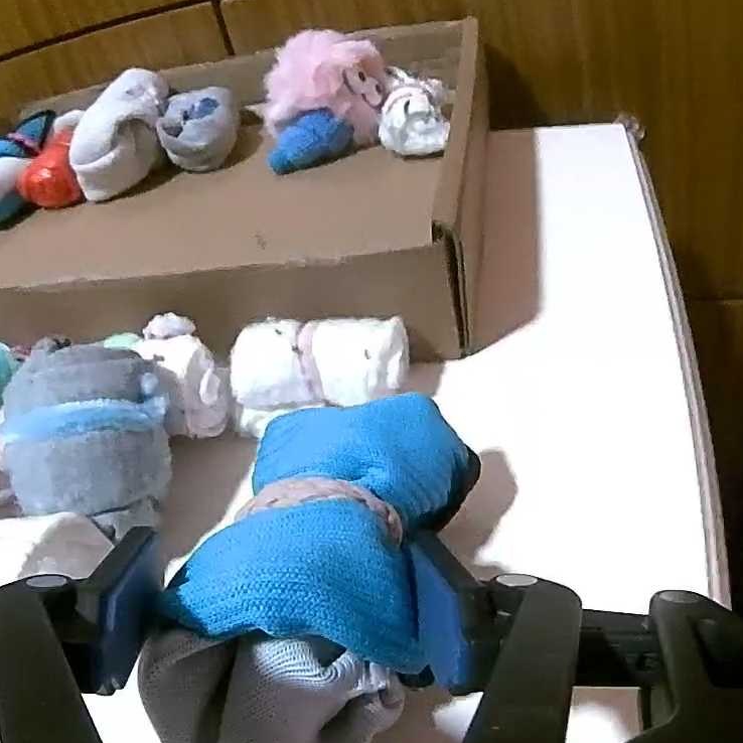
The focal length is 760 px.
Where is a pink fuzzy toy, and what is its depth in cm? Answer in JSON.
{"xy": [319, 69], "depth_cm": 32.6}
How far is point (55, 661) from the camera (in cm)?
7.4
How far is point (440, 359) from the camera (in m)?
0.231
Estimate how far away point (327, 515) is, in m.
0.118
